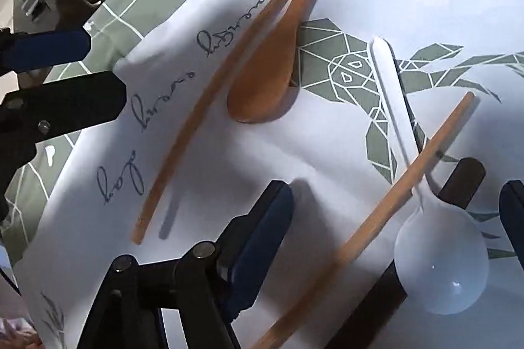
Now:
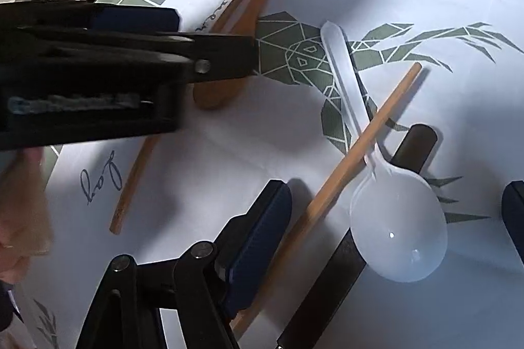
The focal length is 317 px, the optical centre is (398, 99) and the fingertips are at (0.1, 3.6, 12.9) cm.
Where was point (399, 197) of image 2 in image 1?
[443, 230]
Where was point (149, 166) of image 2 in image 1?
[177, 175]
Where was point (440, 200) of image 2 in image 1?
[483, 235]
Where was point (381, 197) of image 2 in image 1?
[426, 229]
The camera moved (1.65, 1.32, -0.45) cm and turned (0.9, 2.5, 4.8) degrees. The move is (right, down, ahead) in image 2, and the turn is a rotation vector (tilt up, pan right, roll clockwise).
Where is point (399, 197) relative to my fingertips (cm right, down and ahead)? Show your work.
In image 1: (443, 230)
Lens distortion: too large to triangulate
Depth by eye ~ 11.2 cm
Right of the camera = (x - centre x) * depth / focal length = (399 - 398) * 11.2 / 317 = 0.0 cm
Down from the camera = (y - centre y) * depth / focal length = (197 - 99) * 11.2 / 317 = 3.5 cm
From the fingertips = (right, down, depth) - fingertips = (0.0, 3.5, 11.2) - (0.1, 3.6, 12.9) = (-0.1, -0.1, -1.7) cm
Between the fingers? yes
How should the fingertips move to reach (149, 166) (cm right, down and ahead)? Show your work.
In image 1: (177, 175)
Lens distortion: too large to triangulate
Depth by eye ~ 12.1 cm
Right of the camera ~ -12.6 cm
Down from the camera ~ 3.4 cm
From the fingertips = (right, down, depth) - fingertips = (-12.6, 3.4, 12.1) - (0.1, 3.6, 12.9) = (-12.7, -0.2, -0.8) cm
Between the fingers? no
